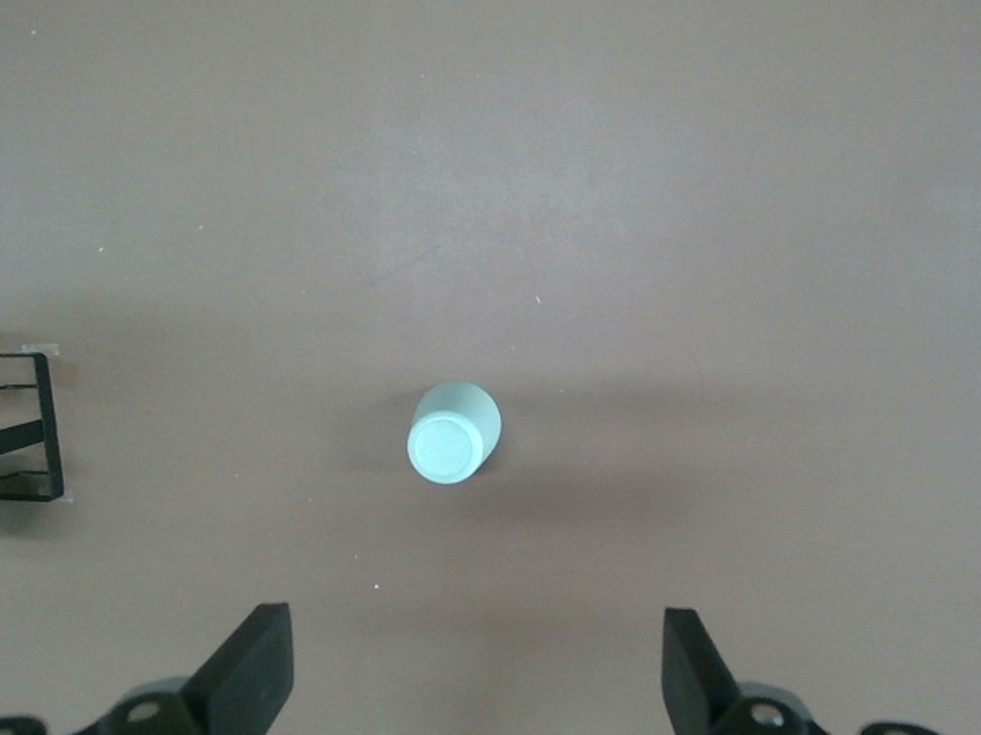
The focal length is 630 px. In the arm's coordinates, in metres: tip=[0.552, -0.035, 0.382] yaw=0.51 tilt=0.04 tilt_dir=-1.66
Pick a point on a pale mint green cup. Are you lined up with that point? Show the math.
Pale mint green cup: pixel (453, 432)
Going straight down, the gripper lands at: (517, 398)
Offset right in the picture: about -0.044 m
Offset up in the picture: about -0.012 m
Picture right, in the arm's axes = (cos(yaw), sin(yaw)) = (cos(0.51), sin(0.51)) = (0.873, 0.488)
Picture up, in the arm's axes = (-sin(yaw), cos(yaw)) = (-0.488, 0.873)
Move = offset right * picture right + offset up * picture up = -0.044 * (0.873, 0.488) + (-0.012) * (-0.488, 0.873) = (-0.033, -0.032) m
Goal = tip + move = (0.552, -0.035) + (-0.033, -0.032) = (0.519, -0.067) m
Distance to move = sqrt((-0.033)^2 + (-0.032)^2) = 0.046 m
Lined up (within 0.02 m)? 0.046 >= 0.02, so no
